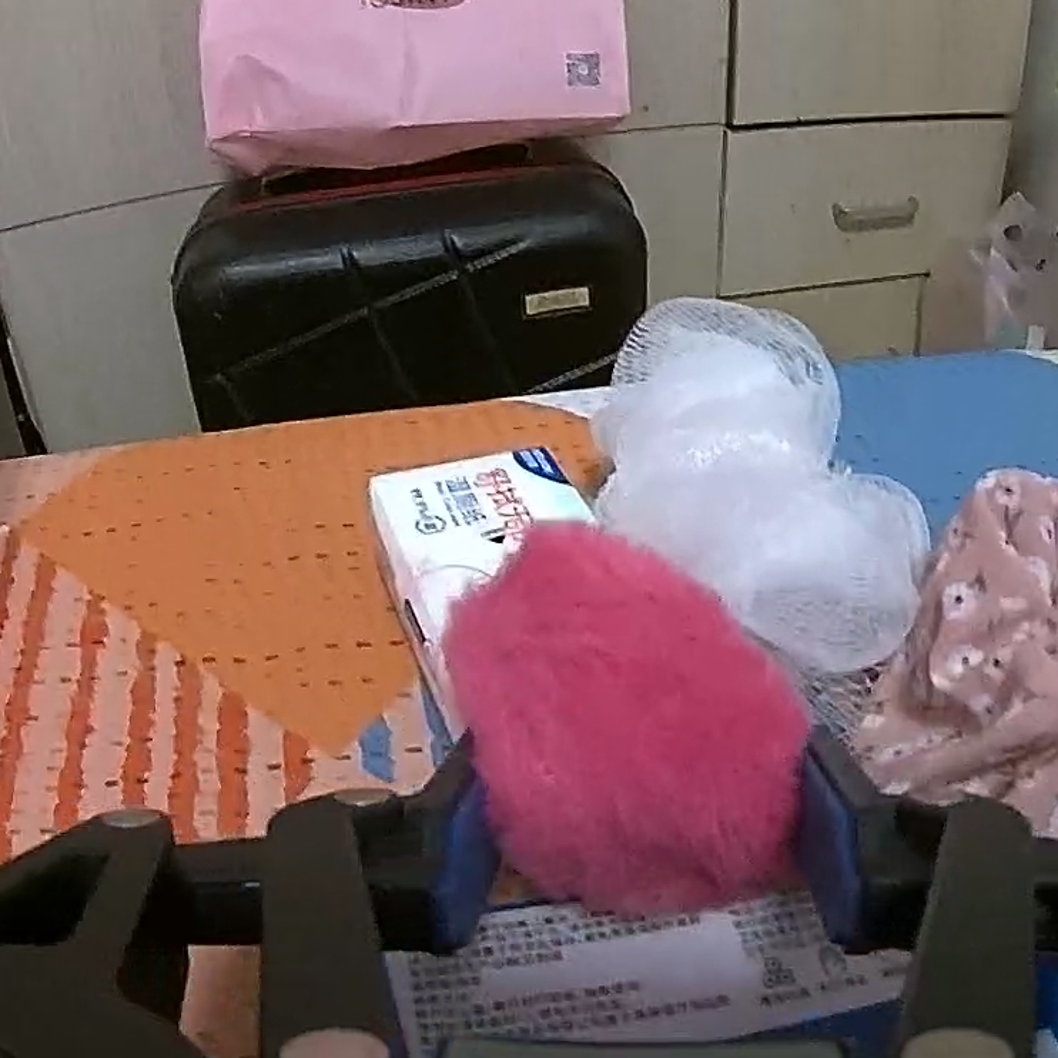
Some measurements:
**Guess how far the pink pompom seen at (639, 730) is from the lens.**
13.4 cm.

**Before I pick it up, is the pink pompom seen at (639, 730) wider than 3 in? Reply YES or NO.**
NO.

